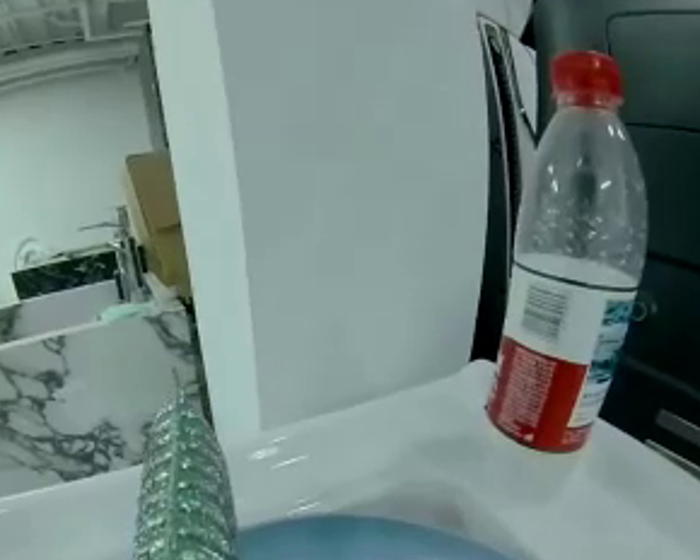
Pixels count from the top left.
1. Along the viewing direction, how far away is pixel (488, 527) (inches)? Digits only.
7.1
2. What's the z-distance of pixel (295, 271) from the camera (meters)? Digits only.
0.266
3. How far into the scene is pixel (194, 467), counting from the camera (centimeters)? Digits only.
6.6
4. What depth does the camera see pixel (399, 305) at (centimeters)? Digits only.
32.8
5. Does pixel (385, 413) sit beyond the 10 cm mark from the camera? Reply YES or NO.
YES
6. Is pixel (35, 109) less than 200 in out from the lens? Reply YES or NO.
YES
